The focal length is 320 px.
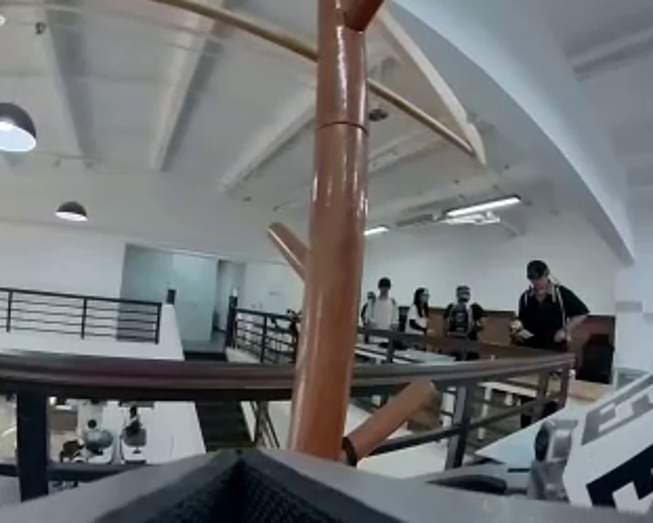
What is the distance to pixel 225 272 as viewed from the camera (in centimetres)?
617.6

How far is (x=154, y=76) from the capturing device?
301.2 cm

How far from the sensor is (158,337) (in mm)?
4788

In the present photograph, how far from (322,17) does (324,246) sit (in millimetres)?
166

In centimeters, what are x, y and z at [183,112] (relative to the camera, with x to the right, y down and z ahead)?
(-174.2, -200.2, 368.7)

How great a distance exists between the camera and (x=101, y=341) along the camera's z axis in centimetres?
433.1

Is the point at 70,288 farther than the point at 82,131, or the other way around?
the point at 70,288

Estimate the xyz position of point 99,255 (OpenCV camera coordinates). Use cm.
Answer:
(-384.7, -19.3, 454.8)

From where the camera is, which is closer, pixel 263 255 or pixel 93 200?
pixel 93 200

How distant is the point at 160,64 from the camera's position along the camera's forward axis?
2.861 m

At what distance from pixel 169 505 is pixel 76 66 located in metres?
4.191

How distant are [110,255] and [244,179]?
8.925 ft

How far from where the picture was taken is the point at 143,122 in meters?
3.728

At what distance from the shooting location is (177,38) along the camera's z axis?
256.6 centimetres

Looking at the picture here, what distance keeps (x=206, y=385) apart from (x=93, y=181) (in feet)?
17.606

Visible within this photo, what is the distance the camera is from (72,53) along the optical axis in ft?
7.639

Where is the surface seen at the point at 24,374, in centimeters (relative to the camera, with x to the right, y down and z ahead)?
(-50.5, 19.0, 35.8)

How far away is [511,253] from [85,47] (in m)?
6.492

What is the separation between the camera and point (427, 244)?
6.112 m

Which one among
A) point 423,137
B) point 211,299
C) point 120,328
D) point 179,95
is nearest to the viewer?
point 179,95

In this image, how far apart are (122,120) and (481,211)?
18.252 ft

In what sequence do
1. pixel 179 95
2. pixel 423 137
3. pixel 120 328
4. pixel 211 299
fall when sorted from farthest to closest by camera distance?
pixel 211 299
pixel 120 328
pixel 423 137
pixel 179 95
